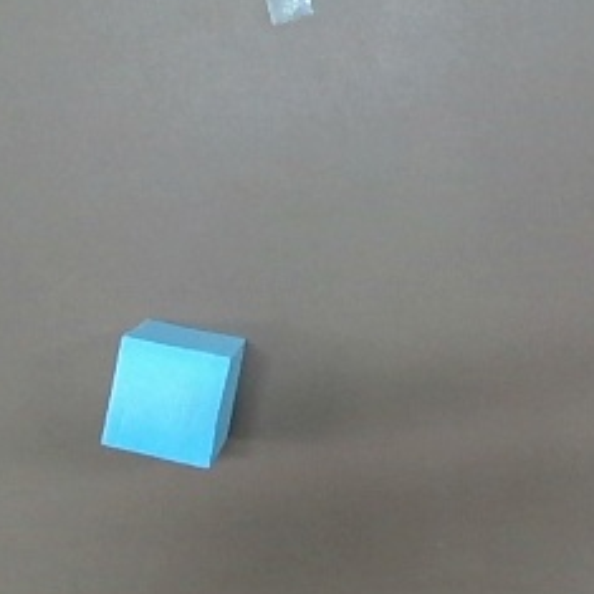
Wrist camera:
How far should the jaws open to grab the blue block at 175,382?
That'd be about 6.3 centimetres.
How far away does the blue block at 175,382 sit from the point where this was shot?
Estimated at 51.9 centimetres.
